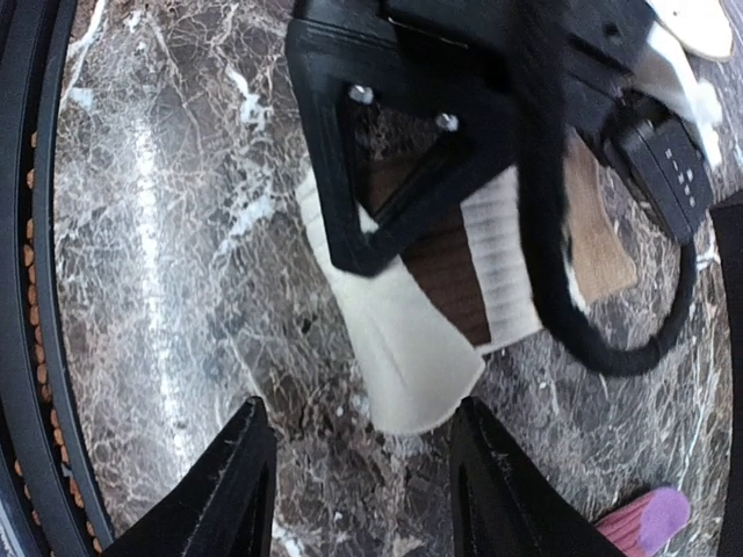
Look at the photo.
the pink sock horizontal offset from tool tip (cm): 17 to the right
